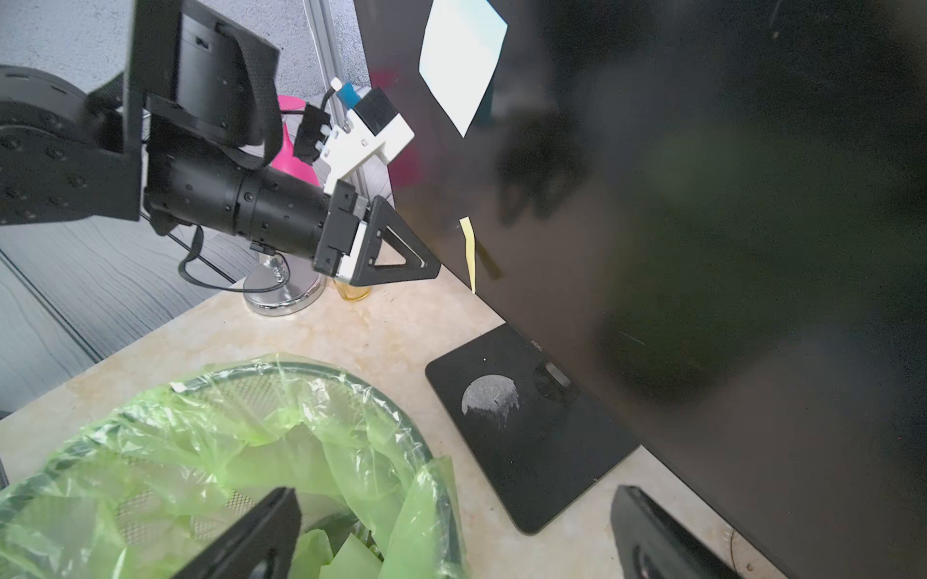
Where along the depth axis is the light-blue sticky note near (465,29), counting from the camera? In cm, please. No need to be exact.
Answer: 23 centimetres
Figure out if the end effector must move up or down in its own image frame to point at the light-blue sticky note near (465,29).
Answer: up
